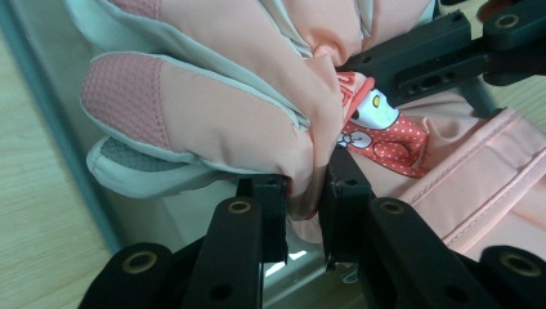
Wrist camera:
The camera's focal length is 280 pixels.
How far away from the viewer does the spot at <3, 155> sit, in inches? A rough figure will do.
7 inches
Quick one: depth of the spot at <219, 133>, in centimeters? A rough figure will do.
7 centimeters
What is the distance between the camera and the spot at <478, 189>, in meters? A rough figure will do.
0.10 meters
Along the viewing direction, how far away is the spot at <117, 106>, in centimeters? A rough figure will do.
7 centimeters
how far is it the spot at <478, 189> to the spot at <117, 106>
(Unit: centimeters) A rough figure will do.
12 centimeters
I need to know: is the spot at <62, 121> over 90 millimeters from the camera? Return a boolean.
True
